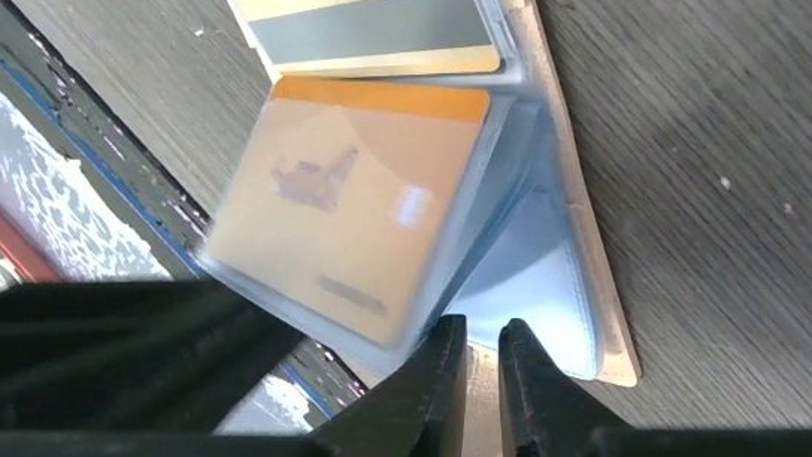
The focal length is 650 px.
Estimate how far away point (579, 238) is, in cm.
14.4
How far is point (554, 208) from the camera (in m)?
0.140
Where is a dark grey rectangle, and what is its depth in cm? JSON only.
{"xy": [418, 20], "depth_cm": 12.9}
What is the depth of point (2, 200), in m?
0.633
